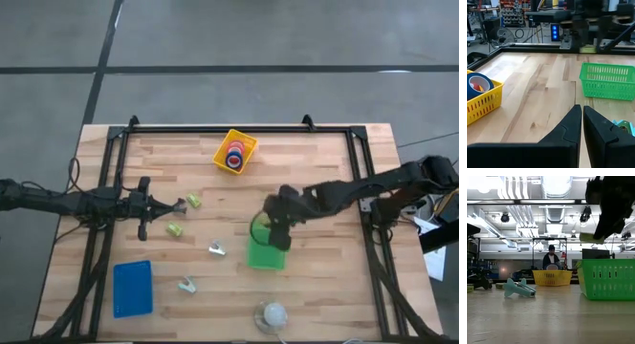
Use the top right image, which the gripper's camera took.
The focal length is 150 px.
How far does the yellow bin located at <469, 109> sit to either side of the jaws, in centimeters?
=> 19.8 cm to the left, approximately.
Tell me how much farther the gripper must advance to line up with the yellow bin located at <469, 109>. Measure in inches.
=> 6.0 in ahead.
